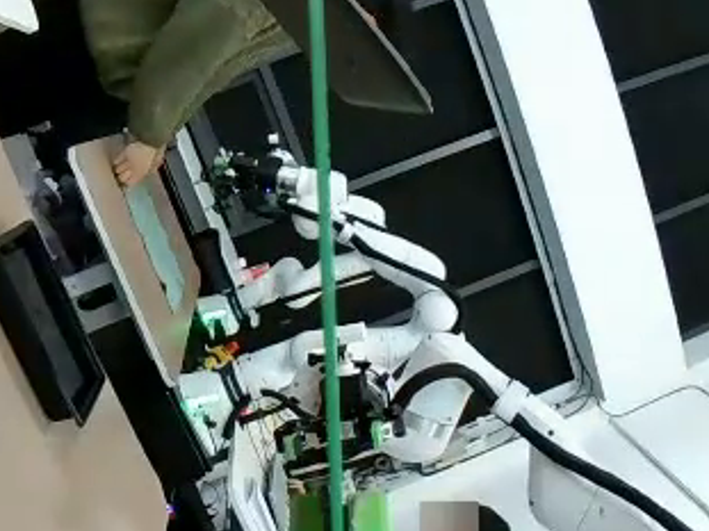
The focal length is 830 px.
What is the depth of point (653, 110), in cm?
481.3
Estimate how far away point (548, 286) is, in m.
5.109
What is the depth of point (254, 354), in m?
2.080
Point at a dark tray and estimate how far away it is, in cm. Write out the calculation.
Pixel: (21, 283)
Opposite edges: (0, 236), (86, 420)
Apparent size = sqrt((86 - 0)^2 + (420 - 236)^2) = 203 px
Physical size ≈ 18.8 cm
Distance from the camera = focal length * physical size / apparent size = 830 * 18.8 / 203 = 76.9 cm
